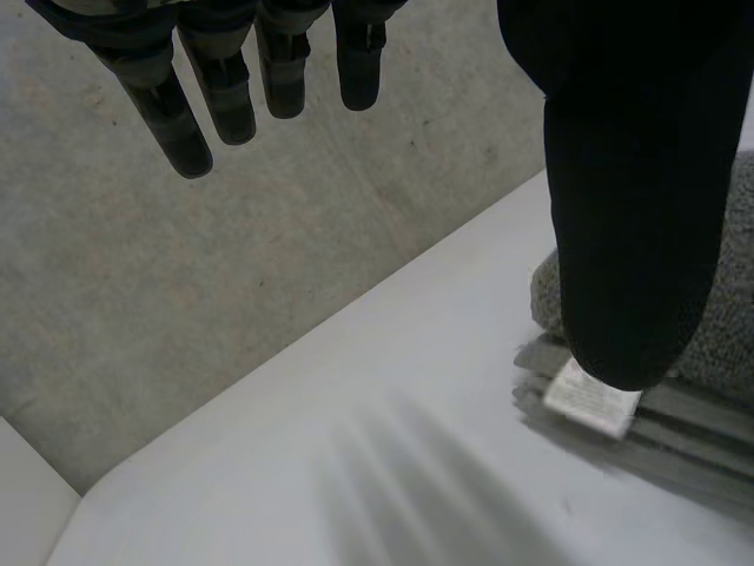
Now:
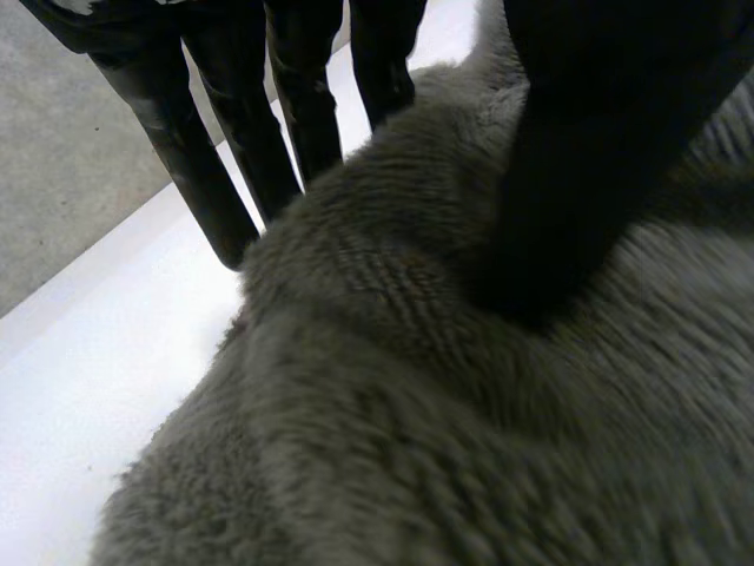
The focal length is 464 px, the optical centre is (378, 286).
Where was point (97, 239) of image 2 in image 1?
[325, 319]
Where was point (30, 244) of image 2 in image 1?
[285, 318]
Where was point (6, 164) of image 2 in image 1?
[283, 263]
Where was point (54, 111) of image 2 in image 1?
[316, 229]
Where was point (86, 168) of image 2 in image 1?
[328, 268]
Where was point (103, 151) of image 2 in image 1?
[340, 257]
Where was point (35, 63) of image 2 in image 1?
[312, 199]
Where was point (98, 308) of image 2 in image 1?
[331, 374]
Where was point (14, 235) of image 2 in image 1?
[277, 310]
